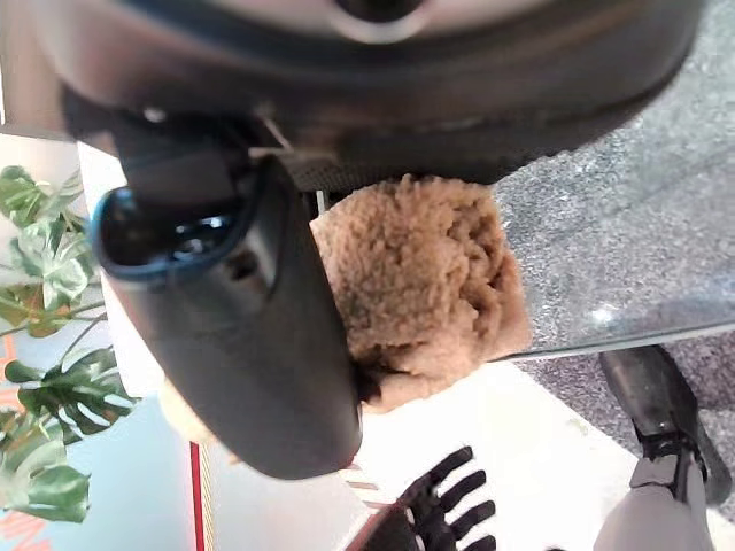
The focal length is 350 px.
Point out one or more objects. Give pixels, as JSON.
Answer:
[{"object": "cloth", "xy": [423, 281]}]

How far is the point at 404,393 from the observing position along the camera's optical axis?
0.087 metres

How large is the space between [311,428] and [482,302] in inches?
1.88

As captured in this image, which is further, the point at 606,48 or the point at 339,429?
the point at 339,429

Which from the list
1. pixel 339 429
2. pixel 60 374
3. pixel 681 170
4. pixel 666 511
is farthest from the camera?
pixel 60 374

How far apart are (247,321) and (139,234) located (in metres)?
0.020

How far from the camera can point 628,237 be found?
395 millimetres

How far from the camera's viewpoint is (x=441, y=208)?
0.240ft

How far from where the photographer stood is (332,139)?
2.26 inches

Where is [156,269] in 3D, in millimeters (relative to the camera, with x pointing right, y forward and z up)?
(-29, 50, 2)

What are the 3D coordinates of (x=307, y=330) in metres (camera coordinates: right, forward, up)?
(-0.011, 0.065, -0.008)

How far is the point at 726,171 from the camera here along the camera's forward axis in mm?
331

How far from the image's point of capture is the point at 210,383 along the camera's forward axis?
0.205 ft

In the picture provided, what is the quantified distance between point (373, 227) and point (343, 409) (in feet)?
0.138

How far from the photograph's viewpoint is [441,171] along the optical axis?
0.069m

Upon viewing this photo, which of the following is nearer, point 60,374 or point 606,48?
point 606,48

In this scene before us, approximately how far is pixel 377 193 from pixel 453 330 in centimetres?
3.5

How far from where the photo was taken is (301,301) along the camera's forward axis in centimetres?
6.3
